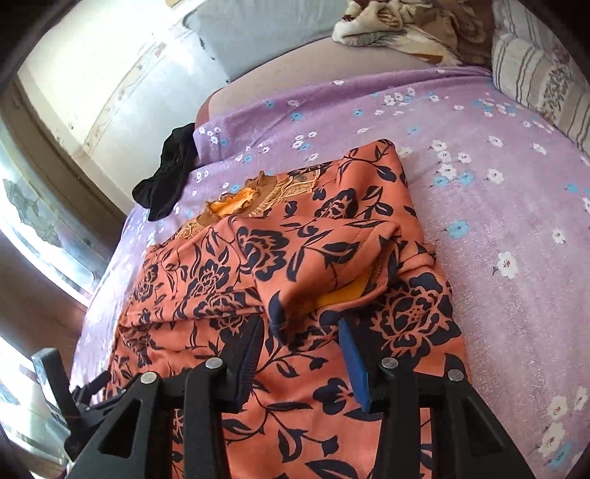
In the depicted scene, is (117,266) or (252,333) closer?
(252,333)

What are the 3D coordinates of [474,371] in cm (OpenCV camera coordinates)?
(11.1, 7.0, 9.8)

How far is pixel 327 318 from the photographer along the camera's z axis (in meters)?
0.145

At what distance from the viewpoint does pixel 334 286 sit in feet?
0.477

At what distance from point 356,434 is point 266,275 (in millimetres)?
123

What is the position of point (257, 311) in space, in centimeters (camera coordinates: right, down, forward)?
(-3.8, 4.6, 19.7)

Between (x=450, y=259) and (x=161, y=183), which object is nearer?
(x=450, y=259)

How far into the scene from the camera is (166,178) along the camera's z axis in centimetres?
56.3

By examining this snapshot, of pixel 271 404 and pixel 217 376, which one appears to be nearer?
pixel 217 376

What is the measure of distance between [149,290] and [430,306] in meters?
0.376

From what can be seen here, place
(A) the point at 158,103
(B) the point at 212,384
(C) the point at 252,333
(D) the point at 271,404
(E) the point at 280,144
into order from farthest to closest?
(A) the point at 158,103 > (E) the point at 280,144 > (D) the point at 271,404 > (C) the point at 252,333 > (B) the point at 212,384

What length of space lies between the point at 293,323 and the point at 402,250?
94 millimetres

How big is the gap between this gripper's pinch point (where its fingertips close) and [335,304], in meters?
0.029

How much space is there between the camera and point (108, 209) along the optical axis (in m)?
0.941

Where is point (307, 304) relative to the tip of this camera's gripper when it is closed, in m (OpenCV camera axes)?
(0.004, -0.007, 0.019)

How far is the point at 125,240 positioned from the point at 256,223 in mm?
754

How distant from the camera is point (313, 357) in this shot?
153mm

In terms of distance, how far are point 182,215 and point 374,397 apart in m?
0.536

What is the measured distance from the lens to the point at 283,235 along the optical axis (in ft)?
0.583

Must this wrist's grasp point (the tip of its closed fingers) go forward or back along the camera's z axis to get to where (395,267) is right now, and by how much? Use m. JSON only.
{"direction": "forward", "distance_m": 0.020}

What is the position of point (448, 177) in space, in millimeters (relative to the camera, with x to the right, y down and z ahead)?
(165, -91, 198)

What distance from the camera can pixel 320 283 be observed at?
0.465 ft

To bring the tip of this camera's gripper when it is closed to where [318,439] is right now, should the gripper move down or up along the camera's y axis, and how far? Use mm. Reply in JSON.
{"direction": "down", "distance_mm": 79}

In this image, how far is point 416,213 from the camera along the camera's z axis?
0.196 m

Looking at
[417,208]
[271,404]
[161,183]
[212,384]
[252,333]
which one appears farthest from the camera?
[161,183]

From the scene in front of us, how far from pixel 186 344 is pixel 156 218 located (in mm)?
500

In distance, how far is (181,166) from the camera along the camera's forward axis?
0.582 metres
